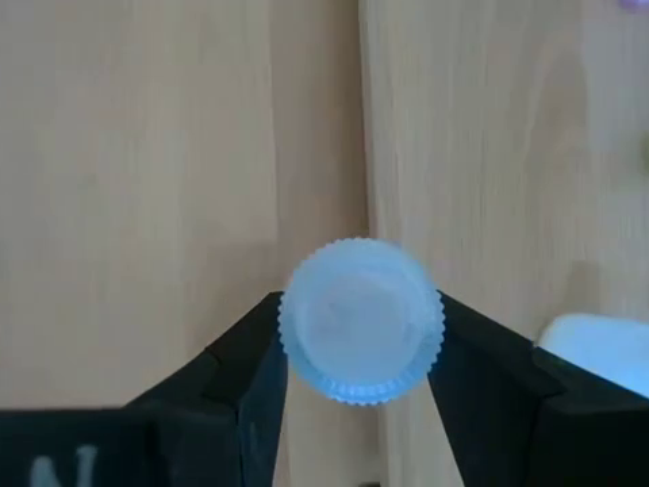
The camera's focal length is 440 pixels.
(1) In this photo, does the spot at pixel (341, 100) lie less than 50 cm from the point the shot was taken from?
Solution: yes
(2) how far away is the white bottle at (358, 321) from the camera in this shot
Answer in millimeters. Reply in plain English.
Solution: The z-distance from the camera to the white bottle at (358, 321) is 84 mm.
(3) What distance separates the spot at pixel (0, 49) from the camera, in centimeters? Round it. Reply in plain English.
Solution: The range from the camera to the spot at pixel (0, 49) is 20 cm.
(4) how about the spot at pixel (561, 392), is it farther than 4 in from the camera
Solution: no
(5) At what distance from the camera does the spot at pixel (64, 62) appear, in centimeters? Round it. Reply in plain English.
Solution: From the lens, the spot at pixel (64, 62) is about 21 cm away.
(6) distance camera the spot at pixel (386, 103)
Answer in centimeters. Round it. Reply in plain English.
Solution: The depth of the spot at pixel (386, 103) is 19 cm.
